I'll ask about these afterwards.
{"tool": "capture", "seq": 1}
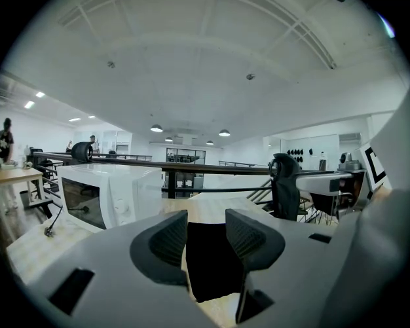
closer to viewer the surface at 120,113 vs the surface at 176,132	The surface at 120,113
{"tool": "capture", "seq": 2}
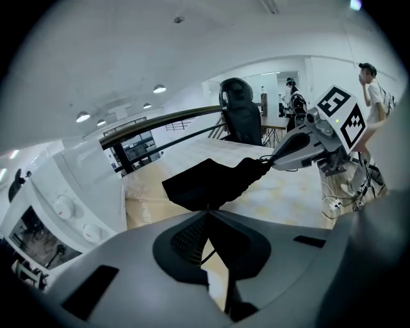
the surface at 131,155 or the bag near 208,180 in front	The bag near 208,180
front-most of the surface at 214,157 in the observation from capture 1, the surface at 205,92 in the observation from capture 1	The surface at 205,92 in the observation from capture 1
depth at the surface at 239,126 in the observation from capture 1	16 feet
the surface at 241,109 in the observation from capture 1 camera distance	12 feet
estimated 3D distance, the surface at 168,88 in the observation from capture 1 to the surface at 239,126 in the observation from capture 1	12 feet
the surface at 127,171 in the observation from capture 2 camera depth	2 feet
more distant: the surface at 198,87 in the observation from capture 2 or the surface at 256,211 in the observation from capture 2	The surface at 198,87 in the observation from capture 2
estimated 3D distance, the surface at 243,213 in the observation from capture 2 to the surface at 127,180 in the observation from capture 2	2 feet
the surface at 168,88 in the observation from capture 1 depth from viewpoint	9 feet
